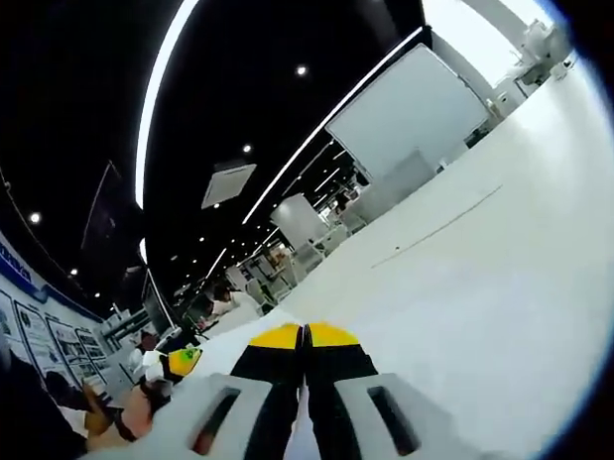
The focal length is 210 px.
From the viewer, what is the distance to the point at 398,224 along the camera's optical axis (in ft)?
1.85

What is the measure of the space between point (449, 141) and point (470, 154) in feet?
1.58

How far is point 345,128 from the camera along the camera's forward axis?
1.15 m

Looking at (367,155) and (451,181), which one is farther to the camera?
(367,155)

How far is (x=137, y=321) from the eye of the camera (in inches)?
120.10

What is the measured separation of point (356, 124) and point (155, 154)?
2.55 meters

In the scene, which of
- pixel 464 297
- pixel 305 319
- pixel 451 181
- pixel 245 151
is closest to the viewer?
pixel 464 297

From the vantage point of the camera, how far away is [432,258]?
0.24m

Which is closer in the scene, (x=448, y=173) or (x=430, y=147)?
(x=448, y=173)

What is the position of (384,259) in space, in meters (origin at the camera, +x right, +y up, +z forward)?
(0.157, -0.059, 0.400)

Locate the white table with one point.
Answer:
(481, 268)

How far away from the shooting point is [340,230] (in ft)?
12.36

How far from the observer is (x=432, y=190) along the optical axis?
591 mm

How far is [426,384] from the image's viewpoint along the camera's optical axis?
9.2 cm

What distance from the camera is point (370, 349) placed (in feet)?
0.58

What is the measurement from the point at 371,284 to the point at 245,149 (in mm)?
3646

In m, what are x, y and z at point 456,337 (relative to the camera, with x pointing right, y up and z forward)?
(0.109, -0.078, 0.108)

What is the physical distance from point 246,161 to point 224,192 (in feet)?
2.32
